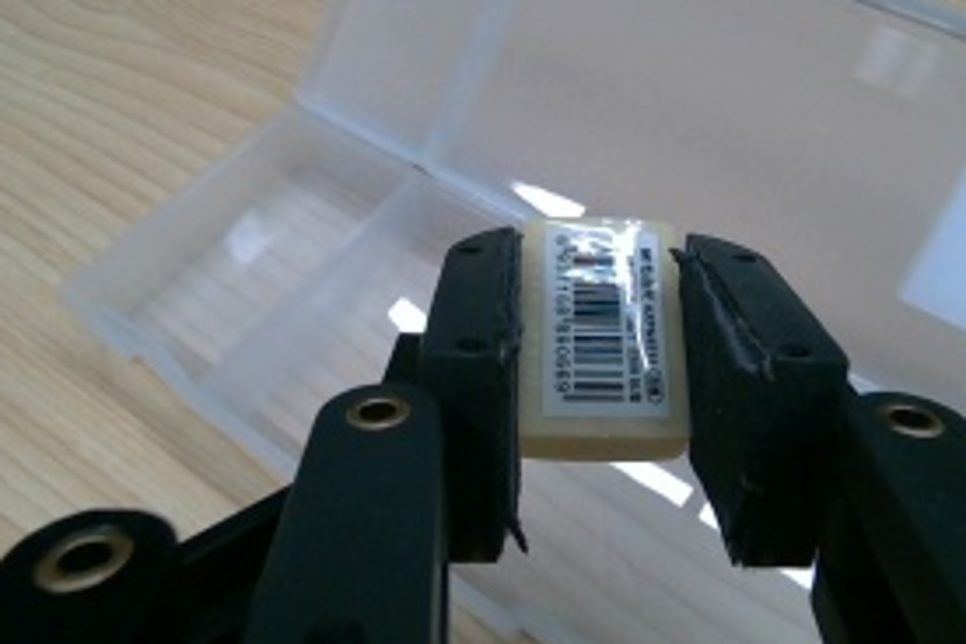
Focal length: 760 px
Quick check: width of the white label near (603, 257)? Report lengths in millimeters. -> About 15 mm across.
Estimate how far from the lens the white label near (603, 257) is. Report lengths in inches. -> Looks like 4.3 in.
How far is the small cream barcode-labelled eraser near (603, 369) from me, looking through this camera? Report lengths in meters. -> It's about 0.095 m away.
